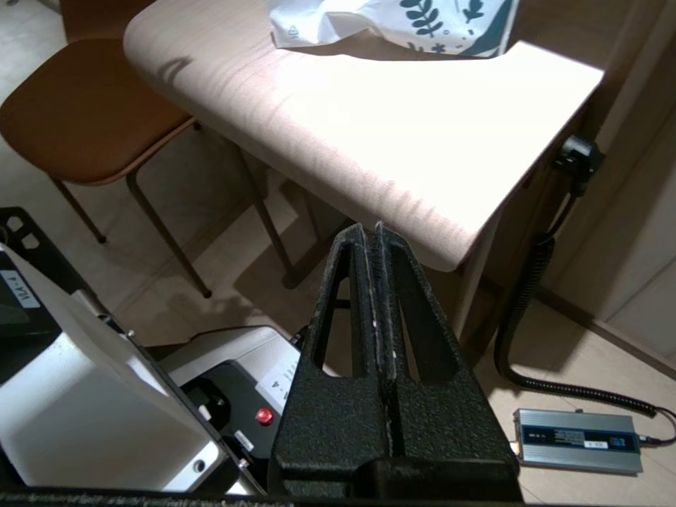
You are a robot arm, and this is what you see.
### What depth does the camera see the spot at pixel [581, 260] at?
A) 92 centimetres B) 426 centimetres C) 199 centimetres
A

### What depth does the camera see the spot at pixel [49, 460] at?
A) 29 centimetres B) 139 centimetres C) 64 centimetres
A

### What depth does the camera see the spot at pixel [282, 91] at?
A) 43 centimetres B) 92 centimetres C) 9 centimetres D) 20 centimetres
A

